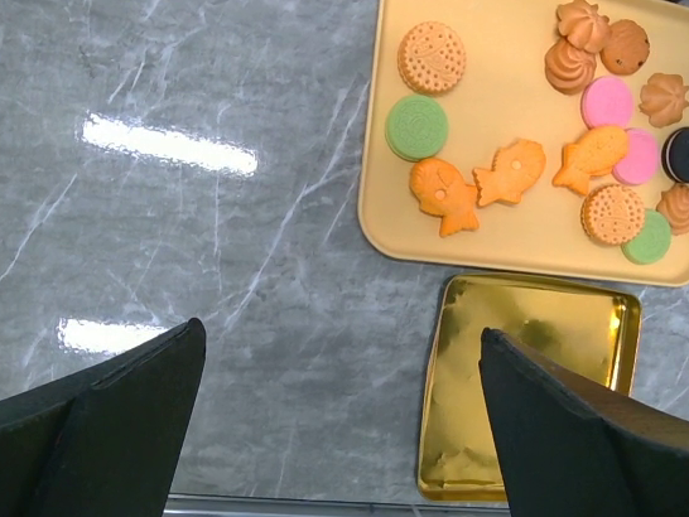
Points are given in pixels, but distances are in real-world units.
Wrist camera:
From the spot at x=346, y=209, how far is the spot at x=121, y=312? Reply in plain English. approx 16 cm
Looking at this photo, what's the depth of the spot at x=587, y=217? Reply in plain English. The spot at x=587, y=217 sits about 38 cm away.
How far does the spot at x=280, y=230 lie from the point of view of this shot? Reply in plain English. Close to 34 cm.
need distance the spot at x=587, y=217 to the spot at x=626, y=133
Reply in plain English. Just about 7 cm.
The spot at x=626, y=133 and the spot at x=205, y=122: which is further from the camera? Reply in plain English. That's the spot at x=626, y=133.
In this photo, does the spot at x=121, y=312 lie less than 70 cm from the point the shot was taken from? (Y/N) Y
